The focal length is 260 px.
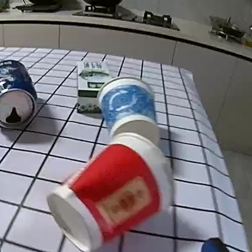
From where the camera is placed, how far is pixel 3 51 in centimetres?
60.0

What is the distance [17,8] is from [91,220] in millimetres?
2021

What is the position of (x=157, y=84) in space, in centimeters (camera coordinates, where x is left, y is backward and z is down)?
(-6.1, -50.6, -8.2)

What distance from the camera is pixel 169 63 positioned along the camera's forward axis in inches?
65.89

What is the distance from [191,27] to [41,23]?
1.102 m

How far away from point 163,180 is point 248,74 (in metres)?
1.716

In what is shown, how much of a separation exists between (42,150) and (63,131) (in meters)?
0.046

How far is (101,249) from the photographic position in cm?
18.1

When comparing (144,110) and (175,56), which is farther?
(175,56)

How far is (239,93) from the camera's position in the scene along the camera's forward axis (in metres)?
1.720

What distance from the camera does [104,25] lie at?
160.7 cm

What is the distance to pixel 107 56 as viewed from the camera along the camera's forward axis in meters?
0.613

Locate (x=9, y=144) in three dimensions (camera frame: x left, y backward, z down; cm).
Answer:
(13.2, -27.5, 1.8)

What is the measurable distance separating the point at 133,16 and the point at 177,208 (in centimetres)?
191.1

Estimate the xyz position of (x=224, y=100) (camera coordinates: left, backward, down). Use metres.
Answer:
(-0.703, -1.760, -0.198)

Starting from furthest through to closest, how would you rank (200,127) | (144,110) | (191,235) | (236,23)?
(236,23), (200,127), (144,110), (191,235)

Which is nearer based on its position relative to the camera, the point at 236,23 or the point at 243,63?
the point at 243,63

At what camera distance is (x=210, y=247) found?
3.78 inches

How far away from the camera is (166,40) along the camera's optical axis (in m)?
1.600

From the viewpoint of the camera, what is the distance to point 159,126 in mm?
362

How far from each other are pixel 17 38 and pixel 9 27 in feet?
0.337

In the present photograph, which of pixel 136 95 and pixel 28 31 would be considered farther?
pixel 28 31

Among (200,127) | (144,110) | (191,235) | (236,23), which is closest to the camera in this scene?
(191,235)
